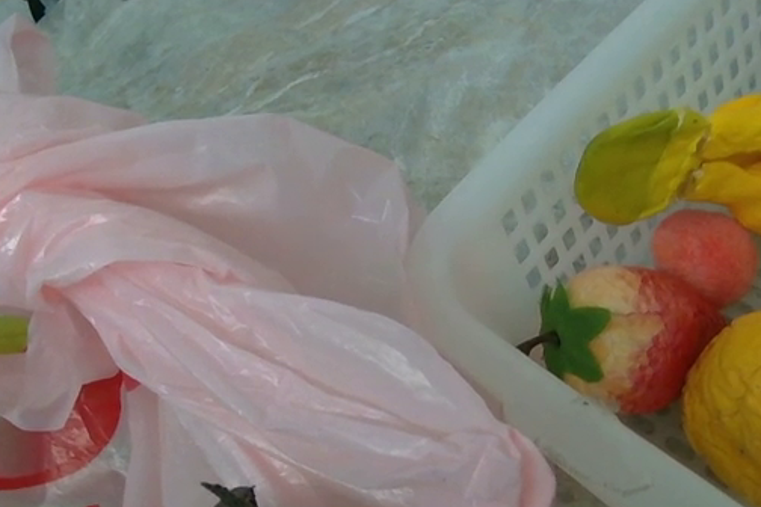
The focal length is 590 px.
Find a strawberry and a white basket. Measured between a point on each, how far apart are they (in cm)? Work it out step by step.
Strawberry: at (625, 331), depth ~ 18.9 cm
White basket: at (702, 44), depth ~ 22.2 cm
Gap across the image ~ 11.6 cm
Depth gap = 22.2 - 18.9 = 3.3 cm
Total distance = sqrt(gap across the image**2 + depth gap**2) = sqrt(11.6**2 + 3.3**2) = 12.1 cm
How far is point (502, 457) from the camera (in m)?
0.09
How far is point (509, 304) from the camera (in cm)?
21.0
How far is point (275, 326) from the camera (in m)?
0.11
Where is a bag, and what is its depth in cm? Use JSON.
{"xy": [212, 261], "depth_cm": 11.8}
